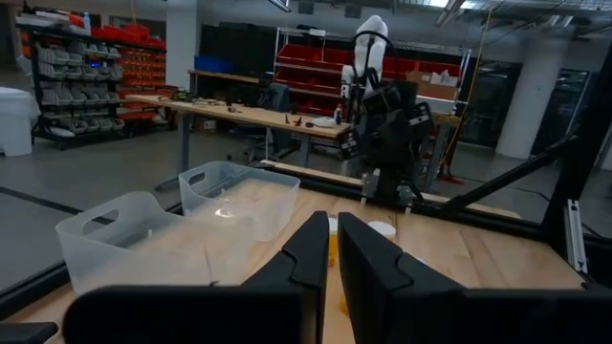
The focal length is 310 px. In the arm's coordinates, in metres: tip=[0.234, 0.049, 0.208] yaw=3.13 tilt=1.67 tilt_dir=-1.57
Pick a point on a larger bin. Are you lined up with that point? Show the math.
Larger bin: at (177, 247)
Spot straight below the gripper: below the picture
Error right in the picture ≈ -0.182 m
Error up in the picture ≈ 0.328 m
Picture right, in the arm's axes = (cos(yaw), sin(yaw)) = (cos(3.13), sin(3.13)) = (-1.000, 0.012)
Picture up, in the arm's axes = (-sin(yaw), cos(yaw)) = (-0.012, -1.000)
Move = error right * picture right + error up * picture up = -0.182 * (-1.000, 0.012) + 0.328 * (-0.012, -1.000) = (0.178, -0.330) m
Target = tip + move = (0.234, 0.049) + (0.178, -0.330) = (0.412, -0.281) m
Length of the move = sqrt(0.178^2 + (-0.330)^2) = 0.375 m
Lined up (within 0.02 m)? 0.375 >= 0.02, so no
